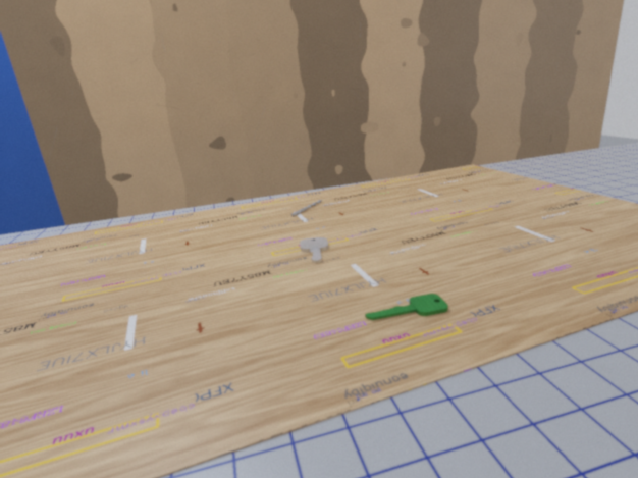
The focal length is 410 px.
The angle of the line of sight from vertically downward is 69°.
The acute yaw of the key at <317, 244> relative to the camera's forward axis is 2°.
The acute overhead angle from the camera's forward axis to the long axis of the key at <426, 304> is 80°.
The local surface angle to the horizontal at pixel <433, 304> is 2°.
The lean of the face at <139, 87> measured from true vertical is 0°.
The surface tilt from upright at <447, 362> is 90°.
